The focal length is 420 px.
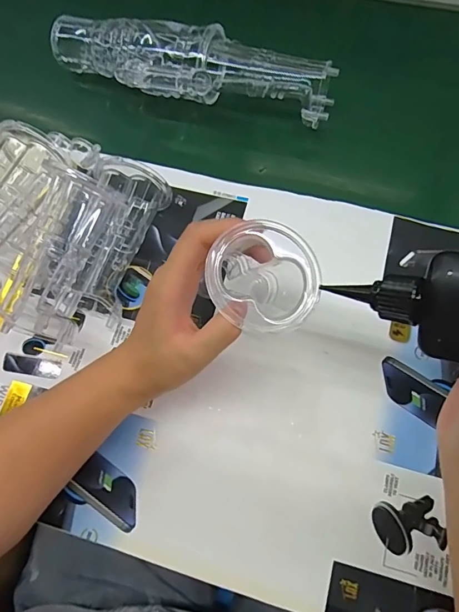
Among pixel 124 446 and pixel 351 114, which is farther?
pixel 351 114

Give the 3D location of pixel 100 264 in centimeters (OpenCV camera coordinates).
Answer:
(-10.8, -3.5, 35.2)

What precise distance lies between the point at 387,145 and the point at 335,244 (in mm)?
326

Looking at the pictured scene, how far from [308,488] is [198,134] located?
36.1 cm

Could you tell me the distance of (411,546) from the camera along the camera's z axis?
313 millimetres

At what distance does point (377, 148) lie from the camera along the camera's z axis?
65.9 cm

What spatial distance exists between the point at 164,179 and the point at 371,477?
305 millimetres

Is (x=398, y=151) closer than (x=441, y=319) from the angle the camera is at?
No

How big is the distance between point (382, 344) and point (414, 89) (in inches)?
17.60

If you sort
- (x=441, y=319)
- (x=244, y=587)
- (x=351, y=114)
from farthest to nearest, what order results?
1. (x=351, y=114)
2. (x=244, y=587)
3. (x=441, y=319)

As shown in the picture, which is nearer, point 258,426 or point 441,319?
point 441,319

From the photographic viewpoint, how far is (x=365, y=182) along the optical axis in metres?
0.68

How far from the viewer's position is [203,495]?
0.33m

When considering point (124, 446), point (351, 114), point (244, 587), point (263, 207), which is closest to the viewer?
point (244, 587)

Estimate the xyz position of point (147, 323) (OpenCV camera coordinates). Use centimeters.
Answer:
(-5.3, 1.1, 27.1)

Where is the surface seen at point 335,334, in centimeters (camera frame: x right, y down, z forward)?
(9.2, 2.5, 36.7)

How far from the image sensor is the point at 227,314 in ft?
0.83

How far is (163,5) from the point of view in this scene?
0.63 meters

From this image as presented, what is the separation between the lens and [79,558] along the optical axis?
42.3cm

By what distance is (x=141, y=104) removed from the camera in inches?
18.62

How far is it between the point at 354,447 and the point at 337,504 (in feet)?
0.15

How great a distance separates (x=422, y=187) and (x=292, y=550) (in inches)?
22.20

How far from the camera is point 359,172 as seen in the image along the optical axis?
67.9cm
